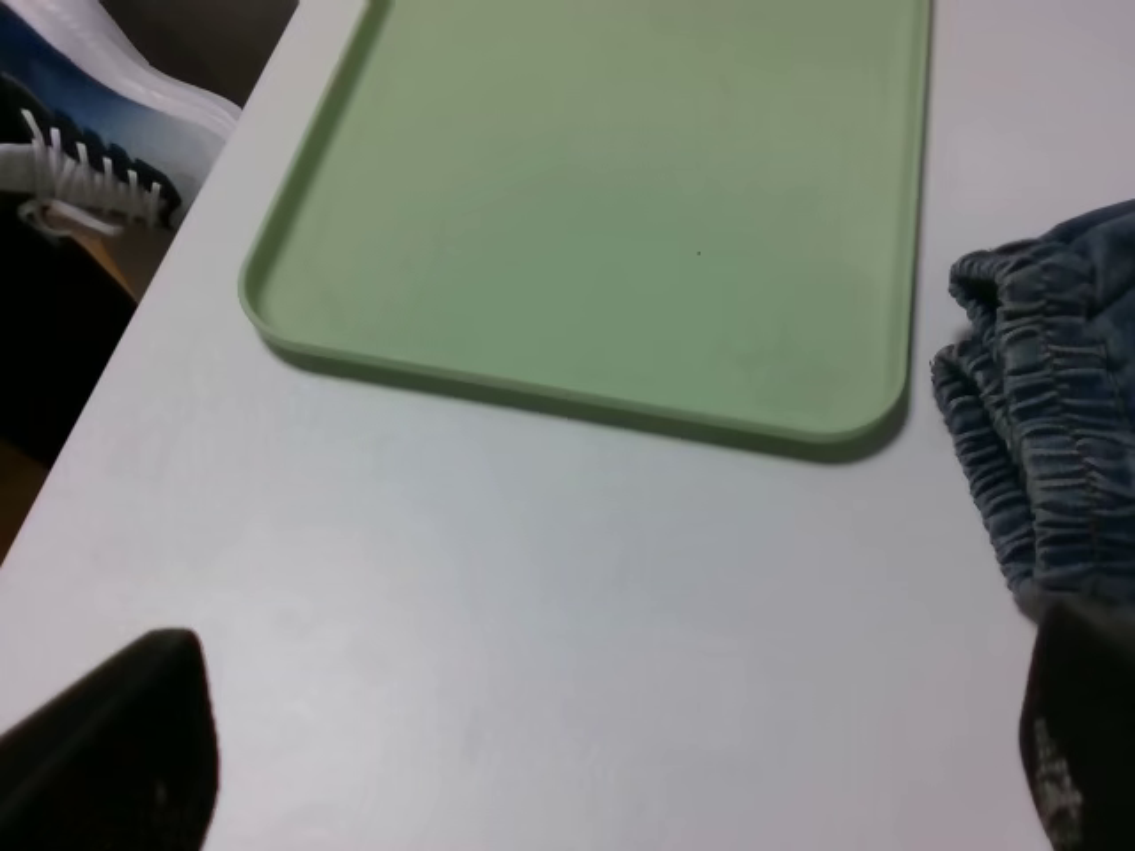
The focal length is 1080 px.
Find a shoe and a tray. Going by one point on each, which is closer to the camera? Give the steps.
Shoe: pixel (112, 146), depth ≈ 69.9 cm
Tray: pixel (641, 208), depth ≈ 45.2 cm
Compare the depths: 45.2 < 69.9
Closer: tray
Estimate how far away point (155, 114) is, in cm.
72.1
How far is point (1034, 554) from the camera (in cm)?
34.6
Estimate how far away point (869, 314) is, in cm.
42.4
